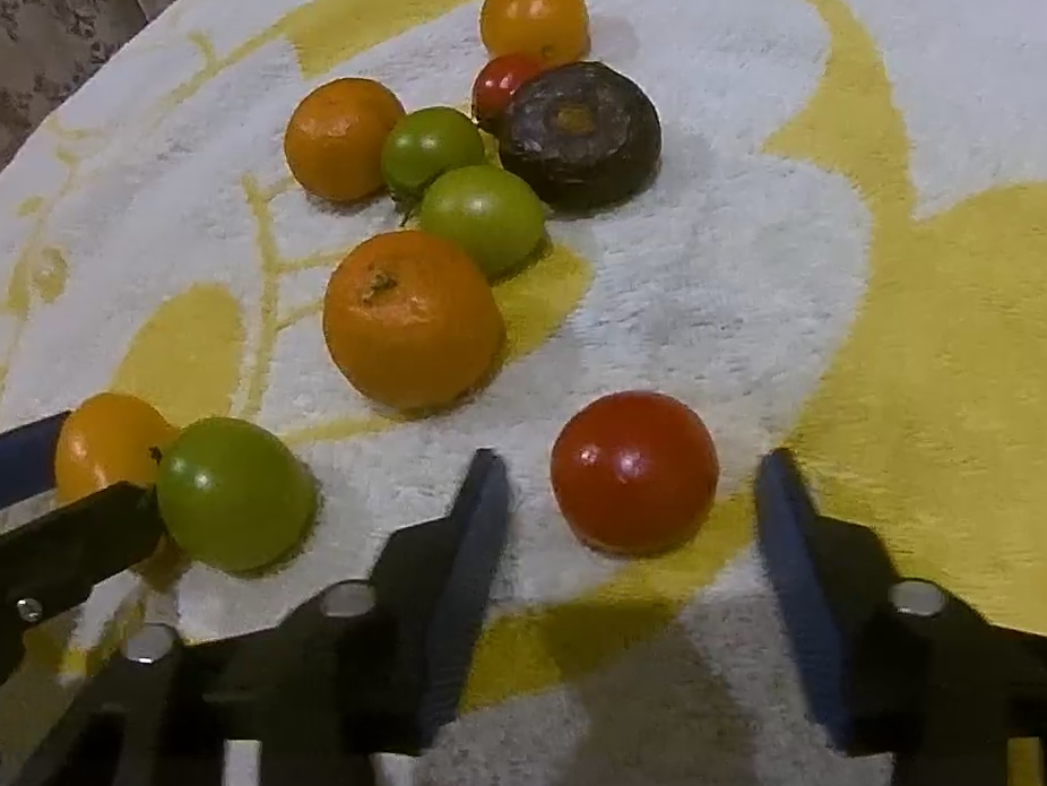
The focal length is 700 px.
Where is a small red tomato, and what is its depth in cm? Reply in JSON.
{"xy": [637, 459], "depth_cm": 11.4}
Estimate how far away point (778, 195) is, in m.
0.175
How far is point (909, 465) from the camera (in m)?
0.125
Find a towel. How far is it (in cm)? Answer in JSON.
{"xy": [995, 224], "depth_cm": 15.5}
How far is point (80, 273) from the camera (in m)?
0.208
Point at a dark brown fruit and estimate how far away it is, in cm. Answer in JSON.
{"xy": [580, 132], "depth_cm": 17.3}
